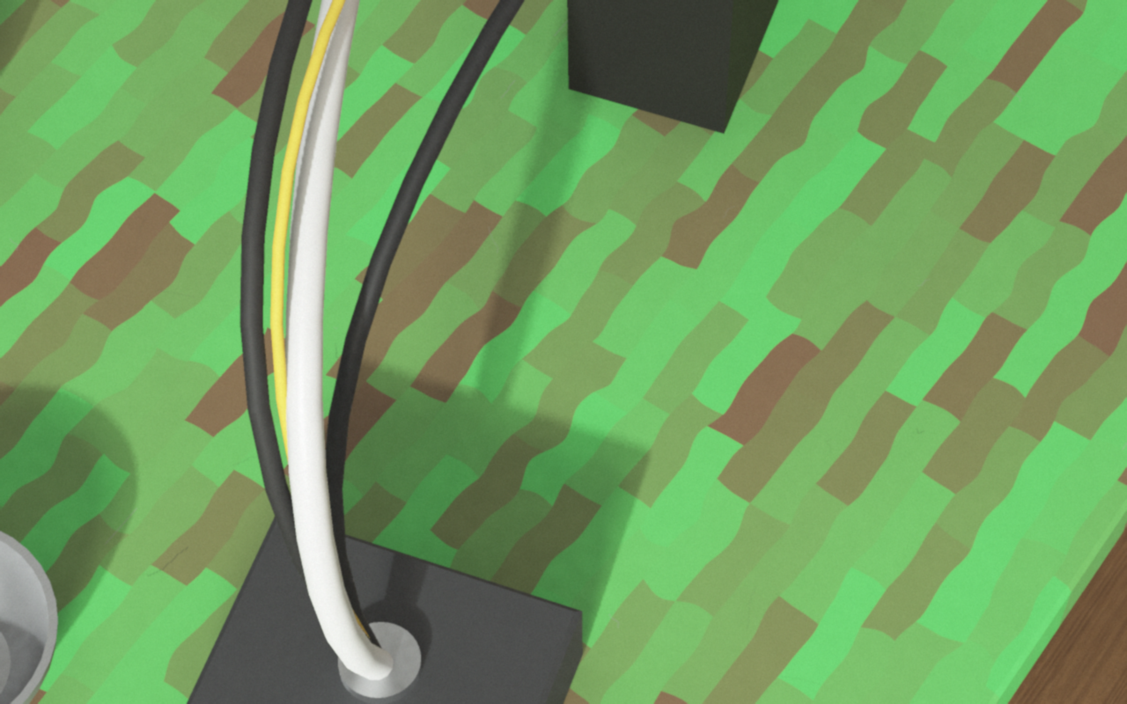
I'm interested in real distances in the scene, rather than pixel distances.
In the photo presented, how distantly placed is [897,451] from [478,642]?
17.7 cm

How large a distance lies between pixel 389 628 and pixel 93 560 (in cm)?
12.5

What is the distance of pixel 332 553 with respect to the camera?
32.17 inches

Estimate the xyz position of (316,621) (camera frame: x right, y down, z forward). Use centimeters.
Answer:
(-8.1, 8.9, 91.1)

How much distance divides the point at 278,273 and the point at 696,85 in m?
0.30

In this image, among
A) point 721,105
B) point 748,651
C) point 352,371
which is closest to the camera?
point 352,371

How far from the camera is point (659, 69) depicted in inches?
40.81

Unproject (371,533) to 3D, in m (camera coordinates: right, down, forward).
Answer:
(-0.067, 0.064, 0.971)

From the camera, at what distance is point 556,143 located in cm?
105.7

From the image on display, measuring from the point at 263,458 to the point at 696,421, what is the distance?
235 millimetres

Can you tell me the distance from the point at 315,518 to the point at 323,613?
0.132 feet

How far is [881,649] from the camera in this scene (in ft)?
3.10

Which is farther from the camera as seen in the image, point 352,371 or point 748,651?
point 748,651

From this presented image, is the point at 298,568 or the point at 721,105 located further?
the point at 721,105

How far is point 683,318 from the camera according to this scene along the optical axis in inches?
39.99

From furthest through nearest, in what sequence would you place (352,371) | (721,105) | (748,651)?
(721,105), (748,651), (352,371)

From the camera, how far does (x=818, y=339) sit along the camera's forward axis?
1.01 meters

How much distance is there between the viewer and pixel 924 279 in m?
1.02

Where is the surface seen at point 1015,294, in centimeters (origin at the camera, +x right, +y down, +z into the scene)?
(16.6, -2.1, 102.0)

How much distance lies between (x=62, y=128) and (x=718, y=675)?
1.102ft

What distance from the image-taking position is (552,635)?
908 mm

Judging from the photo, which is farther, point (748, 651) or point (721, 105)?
point (721, 105)

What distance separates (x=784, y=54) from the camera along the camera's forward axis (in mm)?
1078
